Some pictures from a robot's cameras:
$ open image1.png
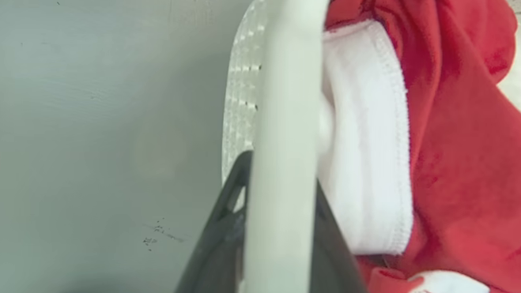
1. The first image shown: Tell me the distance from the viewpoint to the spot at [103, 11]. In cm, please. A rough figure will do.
Approximately 35 cm
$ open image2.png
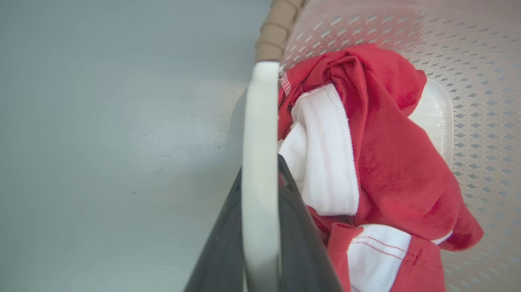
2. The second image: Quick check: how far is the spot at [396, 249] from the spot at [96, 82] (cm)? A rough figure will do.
Approximately 29 cm
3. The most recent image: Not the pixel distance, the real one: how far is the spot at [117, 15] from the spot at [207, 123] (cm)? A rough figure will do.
Approximately 14 cm
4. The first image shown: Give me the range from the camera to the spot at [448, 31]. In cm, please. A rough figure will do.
Approximately 13 cm
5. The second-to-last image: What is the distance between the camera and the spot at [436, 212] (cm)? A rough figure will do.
Approximately 14 cm
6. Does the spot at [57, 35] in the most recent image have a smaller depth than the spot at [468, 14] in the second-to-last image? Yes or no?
No
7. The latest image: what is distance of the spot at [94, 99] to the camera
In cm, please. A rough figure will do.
Approximately 20 cm
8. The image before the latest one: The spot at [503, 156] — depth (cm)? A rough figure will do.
Approximately 13 cm
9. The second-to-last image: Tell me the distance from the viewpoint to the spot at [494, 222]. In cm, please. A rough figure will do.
Approximately 13 cm
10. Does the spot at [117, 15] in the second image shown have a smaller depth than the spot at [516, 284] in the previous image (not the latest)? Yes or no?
No
